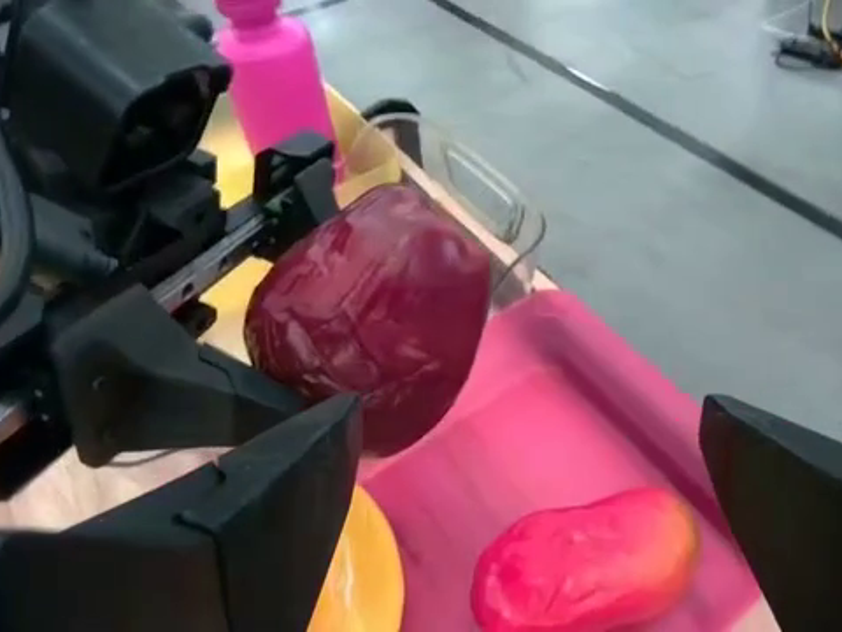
### For alignment with the pink bottle near column 278, row 93, would you move the gripper left or right?
Options: right | left
left

### Given the gripper's current pointing direction, how far ahead of the fingertips is the pink bottle near column 278, row 93?
Options: 763 mm | 359 mm
359 mm

### Am I supposed to move up or down in my camera frame to point at the pink bottle near column 278, row 93?
Options: down | up
up

